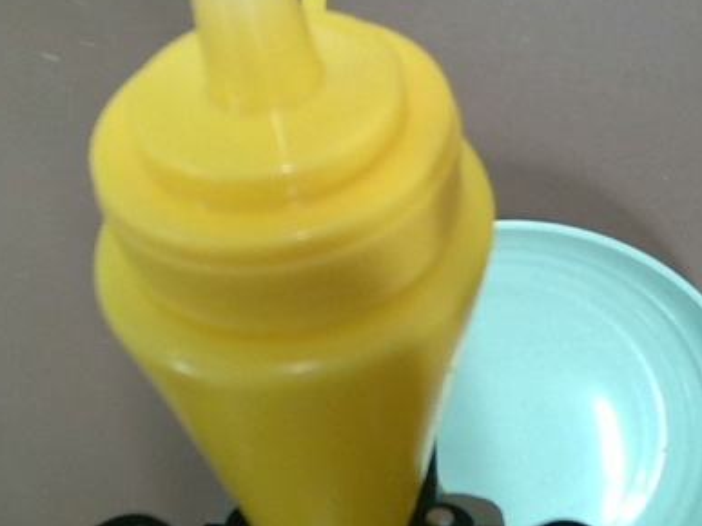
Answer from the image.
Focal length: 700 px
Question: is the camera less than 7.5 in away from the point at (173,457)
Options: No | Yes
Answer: No

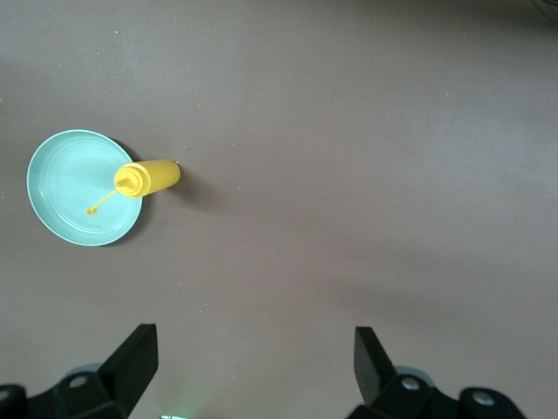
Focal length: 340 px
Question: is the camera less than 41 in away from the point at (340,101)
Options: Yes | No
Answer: Yes

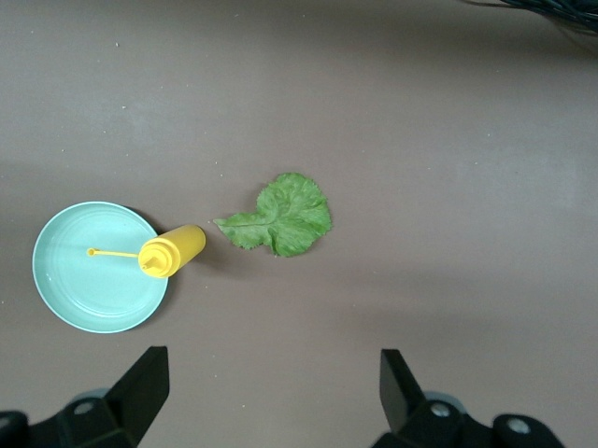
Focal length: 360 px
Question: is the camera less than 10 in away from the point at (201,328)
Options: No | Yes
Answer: No

